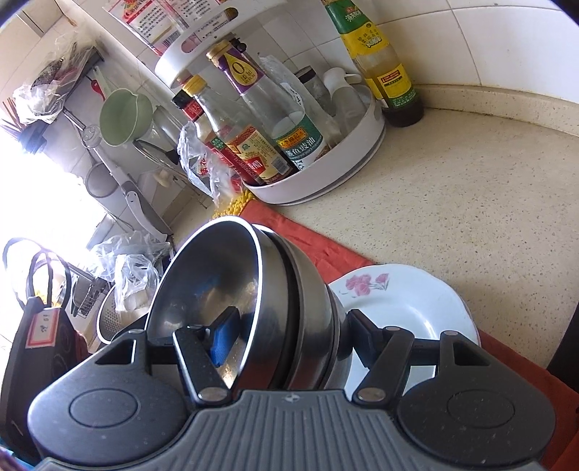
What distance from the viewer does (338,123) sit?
39.2cm

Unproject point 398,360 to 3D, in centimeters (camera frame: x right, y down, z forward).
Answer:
(3.1, 3.2, 7.0)

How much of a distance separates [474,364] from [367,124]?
0.387 metres

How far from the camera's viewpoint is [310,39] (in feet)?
1.477

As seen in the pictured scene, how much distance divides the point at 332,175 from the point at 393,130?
150 mm

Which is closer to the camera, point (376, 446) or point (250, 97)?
point (376, 446)

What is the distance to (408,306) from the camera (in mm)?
210

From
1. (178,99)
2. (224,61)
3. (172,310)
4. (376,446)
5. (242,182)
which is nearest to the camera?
(376,446)

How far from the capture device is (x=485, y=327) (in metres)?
0.178

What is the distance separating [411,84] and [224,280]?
0.416 m

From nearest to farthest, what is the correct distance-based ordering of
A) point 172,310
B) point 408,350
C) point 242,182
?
point 408,350, point 172,310, point 242,182

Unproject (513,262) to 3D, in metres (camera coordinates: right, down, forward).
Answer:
(0.207, 0.011, 0.190)

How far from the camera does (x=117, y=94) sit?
52.8cm

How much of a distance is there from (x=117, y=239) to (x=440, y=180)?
2.738 ft

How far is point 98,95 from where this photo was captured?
1.884ft

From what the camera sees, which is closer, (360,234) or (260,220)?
(360,234)

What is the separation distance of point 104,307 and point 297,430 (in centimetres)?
79.9

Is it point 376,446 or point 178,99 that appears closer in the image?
point 376,446

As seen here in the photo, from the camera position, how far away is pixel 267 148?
15.45 inches

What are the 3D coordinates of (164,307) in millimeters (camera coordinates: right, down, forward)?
(-81, 36, 156)

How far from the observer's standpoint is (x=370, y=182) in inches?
14.87

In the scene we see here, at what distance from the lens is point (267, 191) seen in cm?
44.1

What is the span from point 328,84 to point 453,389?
55.1 cm
